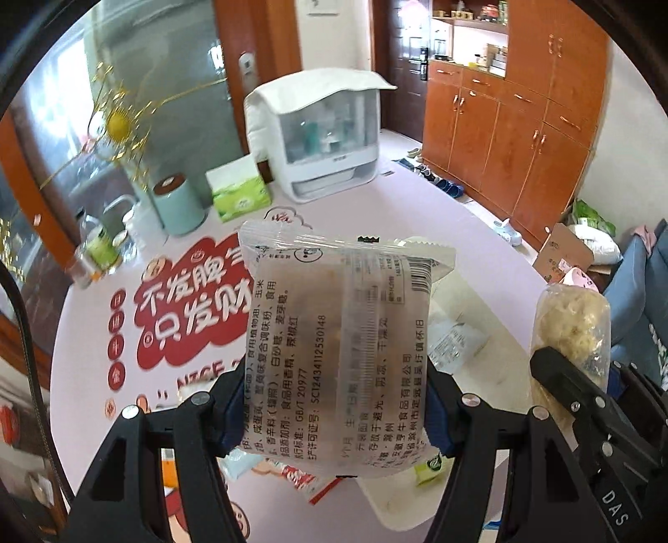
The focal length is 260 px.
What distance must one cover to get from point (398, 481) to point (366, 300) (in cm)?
28.9

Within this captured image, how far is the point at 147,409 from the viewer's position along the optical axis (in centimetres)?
30.3

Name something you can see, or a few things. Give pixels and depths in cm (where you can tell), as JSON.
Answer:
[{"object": "mint canister", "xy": [180, 209], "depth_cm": 51.3}, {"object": "crumbly bag", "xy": [572, 330]}, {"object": "green tissue box", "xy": [240, 196], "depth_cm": 55.0}, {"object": "pink tablecloth", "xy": [84, 318]}, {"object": "white dispenser box", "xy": [322, 138], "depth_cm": 49.6}]

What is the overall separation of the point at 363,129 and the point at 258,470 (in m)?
0.671

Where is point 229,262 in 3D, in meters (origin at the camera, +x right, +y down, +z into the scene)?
(-0.208, -0.042, 0.490)

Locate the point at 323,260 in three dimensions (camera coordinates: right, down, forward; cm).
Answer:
(-0.3, -0.9, 9.6)

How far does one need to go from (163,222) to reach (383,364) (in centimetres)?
64.9

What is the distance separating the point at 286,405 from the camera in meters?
0.080

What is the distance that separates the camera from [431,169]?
2053 millimetres

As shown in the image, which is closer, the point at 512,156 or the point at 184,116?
the point at 184,116

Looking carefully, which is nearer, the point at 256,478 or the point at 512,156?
the point at 256,478

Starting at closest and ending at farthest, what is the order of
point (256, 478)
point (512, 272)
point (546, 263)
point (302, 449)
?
point (302, 449) < point (256, 478) < point (512, 272) < point (546, 263)

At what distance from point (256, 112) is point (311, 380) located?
60.3 centimetres

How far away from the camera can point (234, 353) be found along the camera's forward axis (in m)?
0.367

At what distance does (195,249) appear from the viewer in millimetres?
525

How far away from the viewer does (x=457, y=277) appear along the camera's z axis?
32.9 centimetres

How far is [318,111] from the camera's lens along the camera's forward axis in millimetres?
448

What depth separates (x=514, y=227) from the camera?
1531 millimetres
